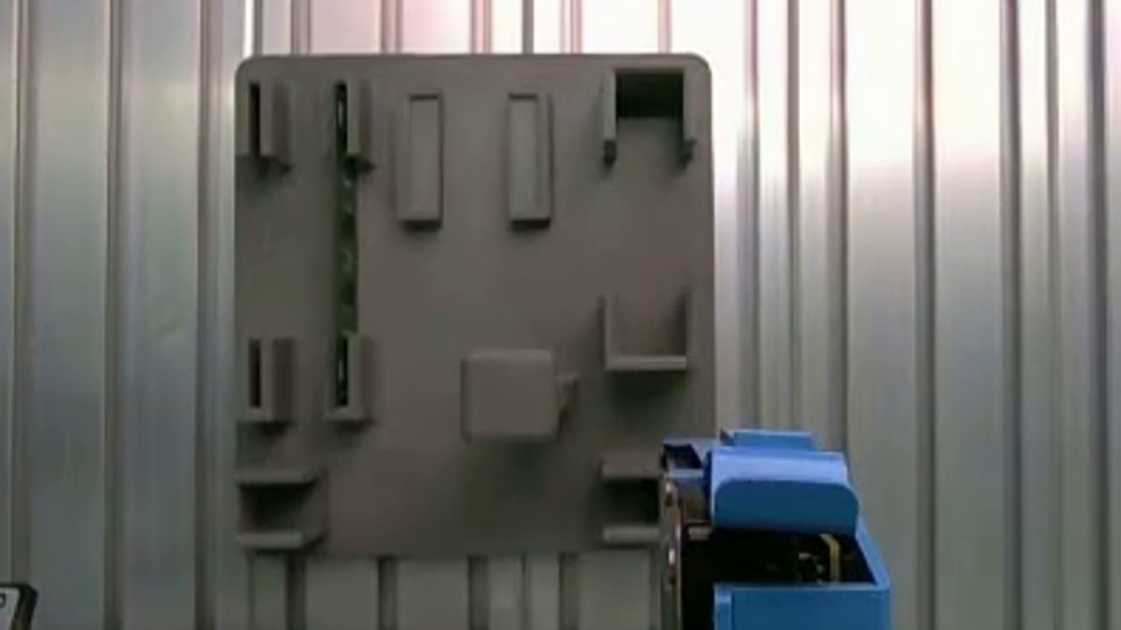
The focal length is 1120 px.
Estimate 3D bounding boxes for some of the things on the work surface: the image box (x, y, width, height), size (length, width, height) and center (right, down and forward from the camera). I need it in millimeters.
gray plastic tray: [237, 57, 477, 502], [213, 201, 145], [-38, -8, 427] mm

